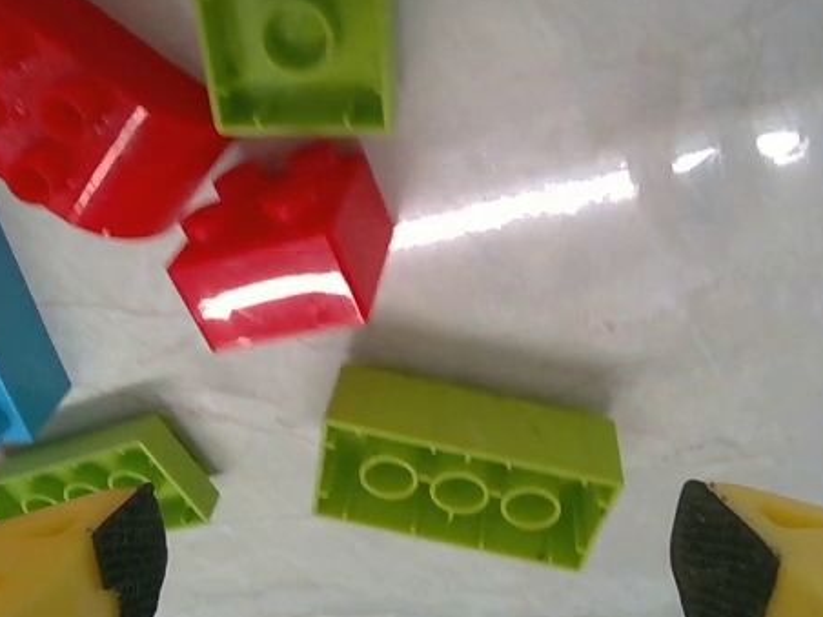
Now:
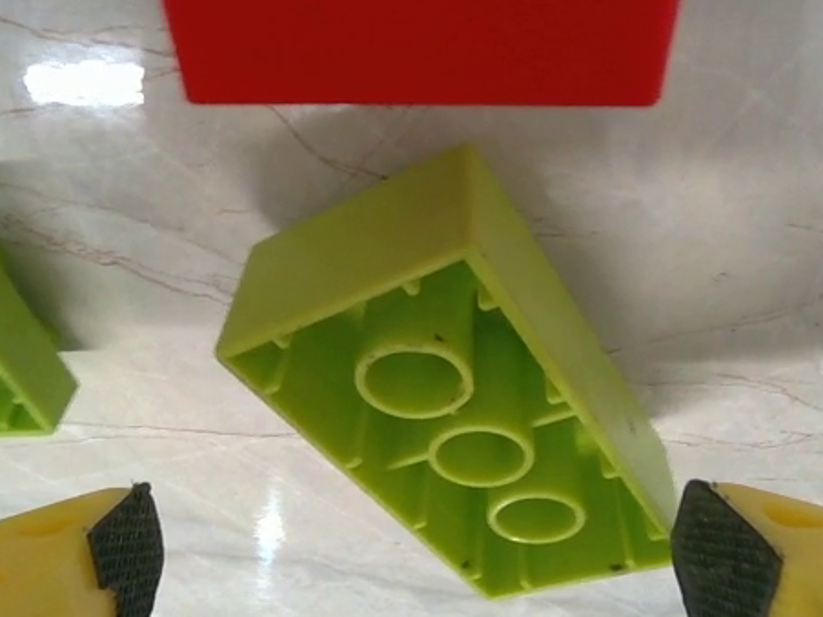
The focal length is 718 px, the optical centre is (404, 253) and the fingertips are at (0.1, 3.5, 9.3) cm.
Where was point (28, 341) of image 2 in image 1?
[190, 471]
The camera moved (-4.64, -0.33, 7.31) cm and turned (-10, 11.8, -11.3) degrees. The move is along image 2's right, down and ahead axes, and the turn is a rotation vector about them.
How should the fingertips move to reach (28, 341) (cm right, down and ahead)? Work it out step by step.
Match in image 1: (190, 471)
Lens distortion: small
Corrected for the turn = (190, 471) rotated by (10, -11.8, 11.3) degrees = (-3, 291)
Disparity in y = 291 - 341 = -50 px
Pixels from centre = 291 - 253 = 38 px
Depth = (focal length * move down - pixels from centre * move ahead) / disparity = (718 * (-0.33) - 38 * 7.31) / (-50) = (-236.94 - 277.78) / (-50) = -514.72 / (-50) = 10.3 cm
Right of the camera = (x - centre x) * depth / focal length = (28 - 404) * 10.3 / 718 = -5.4 cm
Down from the camera = (y - centre y) * depth / focal length = (341 - 253) * 10.3 / 718 = 1.3 cm
From the fingertips = (right, down, depth) - fingertips = (-5.4, 1.3, 10.3) - (0.1, 3.5, 9.3) = (-5.5, -2.2, 1.0) cm
Between the fingers? no
